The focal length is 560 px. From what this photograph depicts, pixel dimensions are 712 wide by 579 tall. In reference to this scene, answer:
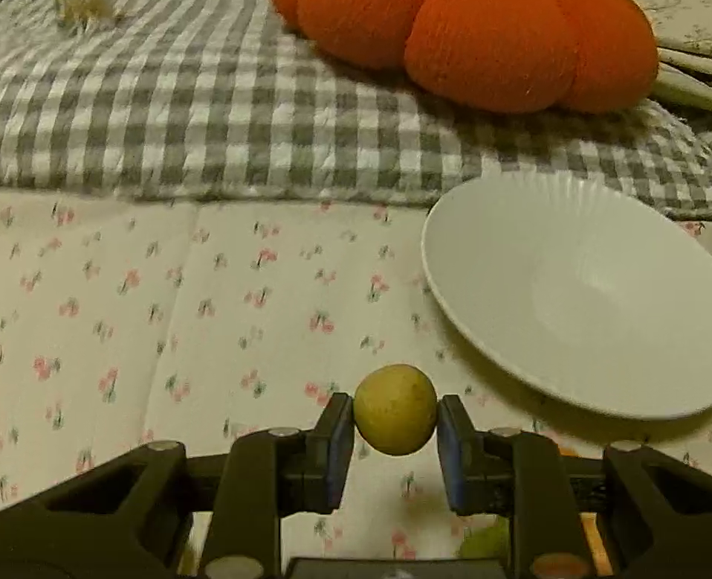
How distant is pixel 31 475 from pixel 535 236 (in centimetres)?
33.2

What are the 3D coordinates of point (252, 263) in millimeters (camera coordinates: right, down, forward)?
(-65, -16, 342)

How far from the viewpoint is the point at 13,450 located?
22.5 cm

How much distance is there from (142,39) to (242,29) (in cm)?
9.6

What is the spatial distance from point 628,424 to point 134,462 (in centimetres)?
25.9

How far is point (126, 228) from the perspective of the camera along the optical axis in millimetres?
356

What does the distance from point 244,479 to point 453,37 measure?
344 millimetres

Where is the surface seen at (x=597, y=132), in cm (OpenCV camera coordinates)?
(20.6, -13.5, 43.1)

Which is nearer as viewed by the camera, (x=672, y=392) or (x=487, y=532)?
(x=487, y=532)

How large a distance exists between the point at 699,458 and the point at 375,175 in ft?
0.91

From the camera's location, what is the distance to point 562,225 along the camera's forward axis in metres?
0.36

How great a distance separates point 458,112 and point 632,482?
1.233 ft

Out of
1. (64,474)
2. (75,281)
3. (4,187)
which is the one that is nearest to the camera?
(64,474)

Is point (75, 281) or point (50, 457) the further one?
point (75, 281)

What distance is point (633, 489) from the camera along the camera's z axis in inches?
2.99

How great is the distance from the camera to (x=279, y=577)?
0.06m

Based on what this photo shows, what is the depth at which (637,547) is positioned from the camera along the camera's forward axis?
0.07 metres

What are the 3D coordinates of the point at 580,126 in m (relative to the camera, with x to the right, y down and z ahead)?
(0.190, -0.139, 0.431)

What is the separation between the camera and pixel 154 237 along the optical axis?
35.1 centimetres

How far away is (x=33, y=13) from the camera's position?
59.2 centimetres

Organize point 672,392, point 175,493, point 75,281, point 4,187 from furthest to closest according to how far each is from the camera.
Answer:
point 4,187, point 75,281, point 672,392, point 175,493

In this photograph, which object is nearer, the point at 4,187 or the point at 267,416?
the point at 267,416

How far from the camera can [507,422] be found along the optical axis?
26.1 cm
